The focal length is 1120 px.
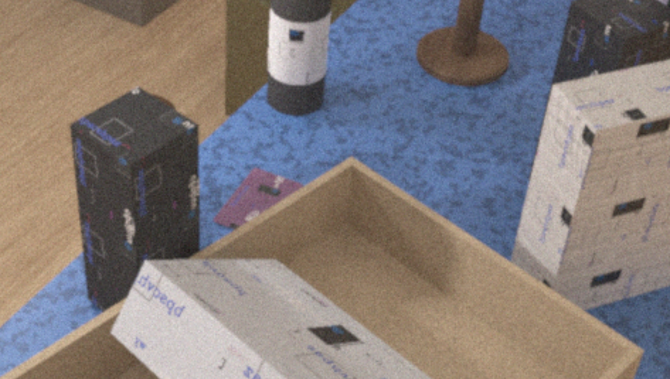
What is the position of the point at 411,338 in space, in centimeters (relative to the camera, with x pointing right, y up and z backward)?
(6.3, -12.4, -94.6)

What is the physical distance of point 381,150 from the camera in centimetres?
113.1

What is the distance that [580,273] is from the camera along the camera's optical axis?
0.95m

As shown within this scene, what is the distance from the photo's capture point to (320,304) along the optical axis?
2.897 feet

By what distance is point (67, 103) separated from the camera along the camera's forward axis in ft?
7.79

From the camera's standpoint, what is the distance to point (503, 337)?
0.95 m

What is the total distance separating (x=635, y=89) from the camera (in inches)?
34.45

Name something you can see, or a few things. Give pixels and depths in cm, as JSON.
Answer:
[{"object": "box", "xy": [284, 369], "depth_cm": 73.8}, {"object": "bottle", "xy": [299, 16], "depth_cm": 108.1}]

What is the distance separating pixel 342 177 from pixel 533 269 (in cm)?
18.2

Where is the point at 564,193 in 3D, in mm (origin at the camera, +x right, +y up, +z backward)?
(180, -3, -894)

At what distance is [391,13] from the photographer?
1.32 metres

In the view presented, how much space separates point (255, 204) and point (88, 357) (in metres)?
0.26

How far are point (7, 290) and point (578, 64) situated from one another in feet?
4.23

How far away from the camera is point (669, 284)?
1016 millimetres
